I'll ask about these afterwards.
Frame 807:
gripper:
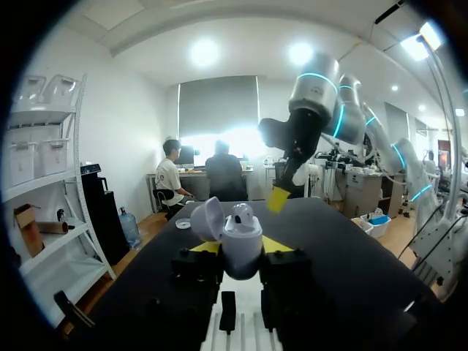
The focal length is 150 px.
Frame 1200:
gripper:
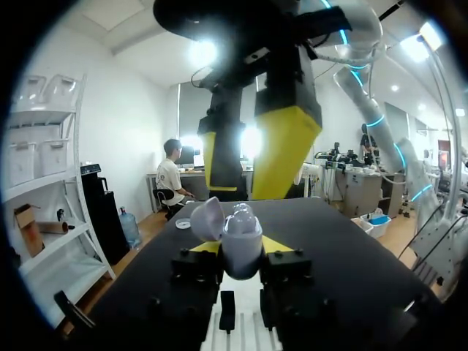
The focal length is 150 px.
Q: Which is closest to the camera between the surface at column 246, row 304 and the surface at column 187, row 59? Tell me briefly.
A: Closer: the surface at column 246, row 304
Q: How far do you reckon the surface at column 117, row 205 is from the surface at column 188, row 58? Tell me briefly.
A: About 7.7 feet.
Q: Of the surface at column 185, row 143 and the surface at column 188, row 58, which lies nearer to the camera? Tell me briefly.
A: Pretty sure it's the surface at column 188, row 58.
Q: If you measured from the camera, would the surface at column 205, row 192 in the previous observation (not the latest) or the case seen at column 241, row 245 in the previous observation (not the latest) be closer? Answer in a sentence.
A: The case seen at column 241, row 245 in the previous observation (not the latest) is nearer.
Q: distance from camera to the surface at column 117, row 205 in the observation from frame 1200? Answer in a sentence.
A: The surface at column 117, row 205 in the observation from frame 1200 sits about 5.0 feet away.
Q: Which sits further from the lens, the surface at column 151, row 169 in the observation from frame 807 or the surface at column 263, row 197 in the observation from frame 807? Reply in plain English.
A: The surface at column 263, row 197 in the observation from frame 807, by depth.
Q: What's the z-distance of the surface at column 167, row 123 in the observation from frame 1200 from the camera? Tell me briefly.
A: Close to 9.0 feet.
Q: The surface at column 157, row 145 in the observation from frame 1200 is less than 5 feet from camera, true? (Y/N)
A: N
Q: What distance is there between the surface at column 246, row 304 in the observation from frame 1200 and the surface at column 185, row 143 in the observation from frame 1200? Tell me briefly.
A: Around 9.7 feet, point to point.
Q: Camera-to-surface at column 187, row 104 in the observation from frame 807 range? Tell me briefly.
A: 8.7 feet, roughly.
